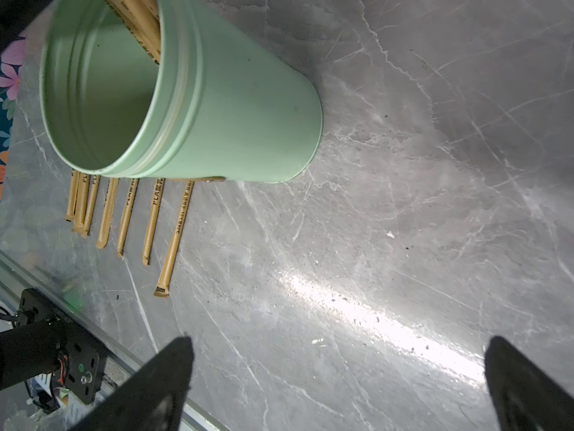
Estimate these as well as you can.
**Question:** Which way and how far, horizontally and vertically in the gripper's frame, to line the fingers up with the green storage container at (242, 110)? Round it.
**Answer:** left 5 centimetres, then up 5 centimetres

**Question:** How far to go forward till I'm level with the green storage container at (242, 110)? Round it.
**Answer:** 11 centimetres

